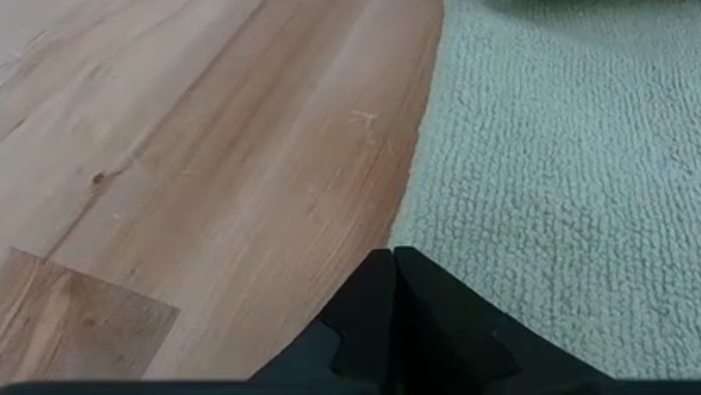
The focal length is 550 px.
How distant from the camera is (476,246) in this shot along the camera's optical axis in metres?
0.121

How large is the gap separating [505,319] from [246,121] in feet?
0.314

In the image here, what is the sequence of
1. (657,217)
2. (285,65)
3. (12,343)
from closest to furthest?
(12,343)
(657,217)
(285,65)

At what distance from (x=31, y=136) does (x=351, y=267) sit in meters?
0.089

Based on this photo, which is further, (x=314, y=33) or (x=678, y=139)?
(x=314, y=33)

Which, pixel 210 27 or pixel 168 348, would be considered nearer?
pixel 168 348

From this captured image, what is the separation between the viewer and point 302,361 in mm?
63

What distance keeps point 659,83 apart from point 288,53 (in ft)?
0.367

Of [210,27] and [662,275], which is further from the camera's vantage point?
[210,27]

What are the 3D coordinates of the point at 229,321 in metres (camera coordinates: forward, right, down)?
(0.110, -0.024, 0.024)

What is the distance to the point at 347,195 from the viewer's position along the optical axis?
13.4 centimetres

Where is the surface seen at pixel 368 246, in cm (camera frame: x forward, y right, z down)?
(12.4, 0.4, 1.1)

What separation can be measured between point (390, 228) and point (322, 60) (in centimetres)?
6.6

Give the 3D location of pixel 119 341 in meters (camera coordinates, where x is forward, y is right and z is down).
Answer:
(0.105, -0.044, 0.028)

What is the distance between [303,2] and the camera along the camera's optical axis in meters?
0.189

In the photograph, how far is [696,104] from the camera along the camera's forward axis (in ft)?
0.518

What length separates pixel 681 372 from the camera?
0.350 ft

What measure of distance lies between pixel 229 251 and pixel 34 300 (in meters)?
0.039

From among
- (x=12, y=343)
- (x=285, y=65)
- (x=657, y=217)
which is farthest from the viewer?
(x=285, y=65)

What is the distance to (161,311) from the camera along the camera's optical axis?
110 mm

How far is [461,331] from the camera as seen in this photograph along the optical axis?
0.231ft

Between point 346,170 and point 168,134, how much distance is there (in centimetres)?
4.8

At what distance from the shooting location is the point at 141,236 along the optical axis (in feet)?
0.396
